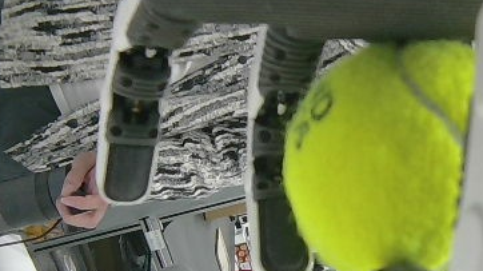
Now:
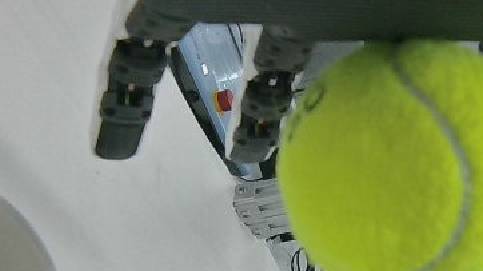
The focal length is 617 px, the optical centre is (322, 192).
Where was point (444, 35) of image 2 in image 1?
on the gripper
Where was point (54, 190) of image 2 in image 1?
out of view
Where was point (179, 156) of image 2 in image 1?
out of view
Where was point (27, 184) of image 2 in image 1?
out of view
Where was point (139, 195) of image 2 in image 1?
out of view
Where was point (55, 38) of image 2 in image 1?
out of view
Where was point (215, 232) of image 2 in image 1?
out of view
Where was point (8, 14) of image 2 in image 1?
out of view
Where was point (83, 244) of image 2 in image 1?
out of view
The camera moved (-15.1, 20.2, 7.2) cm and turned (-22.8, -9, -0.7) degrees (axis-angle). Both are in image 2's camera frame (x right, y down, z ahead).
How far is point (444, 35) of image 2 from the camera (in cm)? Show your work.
In image 1: it moves with the camera, so can't triangulate
Depth by eye ~ 11.6 cm
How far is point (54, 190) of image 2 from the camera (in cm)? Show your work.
In image 1: out of view, so can't triangulate
Depth by eye ~ 38.0 cm
